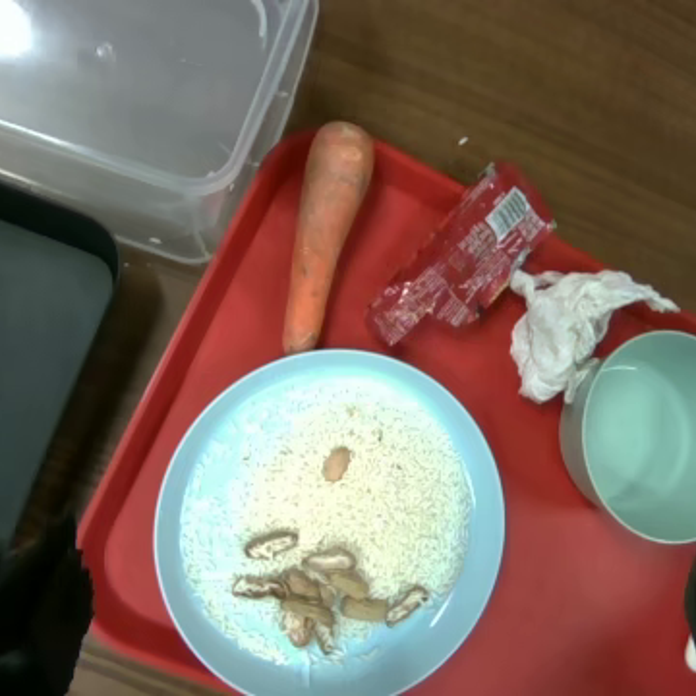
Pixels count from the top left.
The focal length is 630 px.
[request] gripper axis vs the white tissue: inside 5 cm? Return a boolean.
[reply] False
[request] Is the pale blue plate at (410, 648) at a distance of less than 70 cm from the tips of the gripper fingers? Return a boolean.
[reply] True
[request] In gripper terms, how much left/right and up/down until the tool tip points at the red serving tray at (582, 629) in centimetres? Number only. Use signs: + is left and up.
[reply] -11.8, -24.5
[request] Shift needed to aim at the carrot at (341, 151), excluding any forward motion in centimetres? Number only. Count left and up as positive.
[reply] 2.4, 2.1
